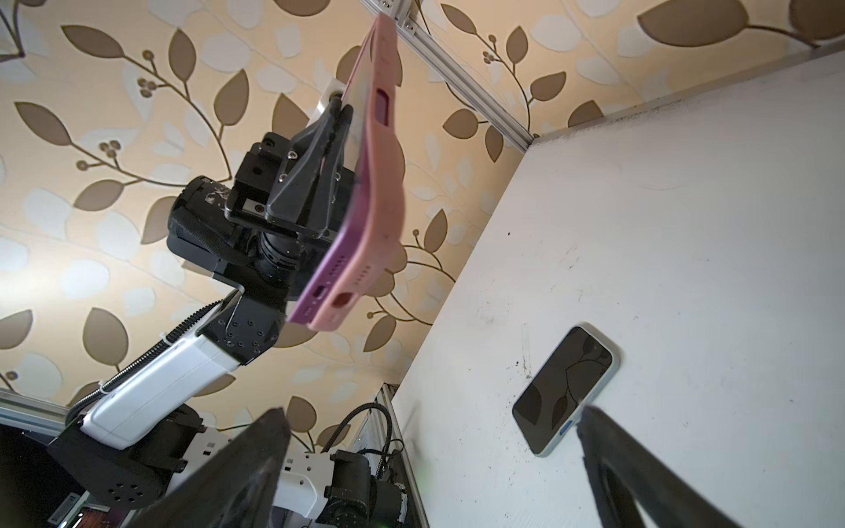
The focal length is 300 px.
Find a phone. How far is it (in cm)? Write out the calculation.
Pixel: (582, 364)
Endpoints: (526, 439), (603, 336)
Size in pixels = √((603 - 526)² + (439 - 336)²) = 129 px
True size ≈ 15.2 cm
Distance from the camera = focal length · true size / size in pixels = 300 · 15.2 / 129 = 35.3 cm
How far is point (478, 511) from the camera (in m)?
0.388
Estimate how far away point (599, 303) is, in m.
0.383
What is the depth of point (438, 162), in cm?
74.8
